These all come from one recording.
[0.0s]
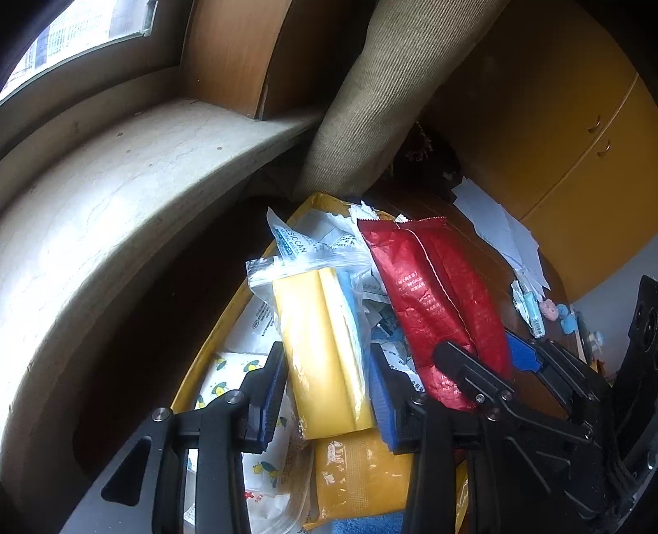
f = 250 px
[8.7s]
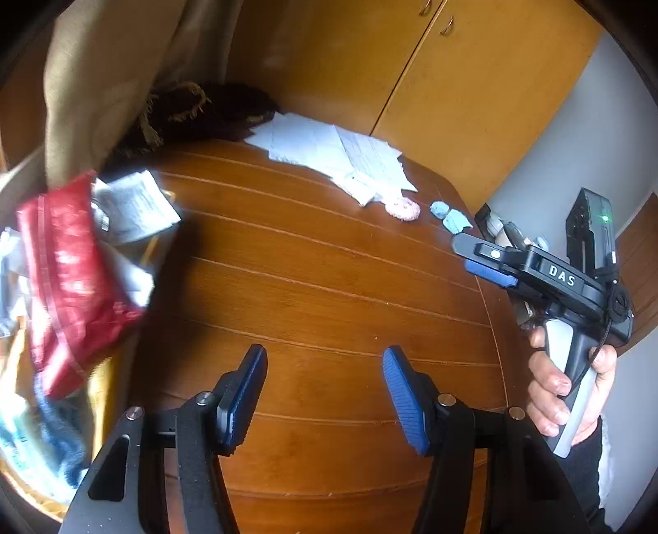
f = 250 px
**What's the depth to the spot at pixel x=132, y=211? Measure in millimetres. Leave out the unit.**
162

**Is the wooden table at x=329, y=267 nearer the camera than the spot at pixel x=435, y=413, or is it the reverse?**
spot at pixel x=435, y=413

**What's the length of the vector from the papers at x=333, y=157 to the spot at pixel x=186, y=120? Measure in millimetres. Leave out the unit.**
275

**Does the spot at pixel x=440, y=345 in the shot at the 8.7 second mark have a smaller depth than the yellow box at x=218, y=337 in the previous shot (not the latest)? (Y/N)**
N.

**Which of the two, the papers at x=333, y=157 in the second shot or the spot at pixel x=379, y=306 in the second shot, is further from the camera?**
papers at x=333, y=157 in the second shot

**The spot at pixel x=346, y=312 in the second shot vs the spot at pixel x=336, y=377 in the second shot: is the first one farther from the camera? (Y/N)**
Y.

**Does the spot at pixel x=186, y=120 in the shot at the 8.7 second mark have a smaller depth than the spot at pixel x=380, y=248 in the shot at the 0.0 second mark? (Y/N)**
N.

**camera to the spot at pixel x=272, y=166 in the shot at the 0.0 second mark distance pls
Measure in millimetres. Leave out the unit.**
229

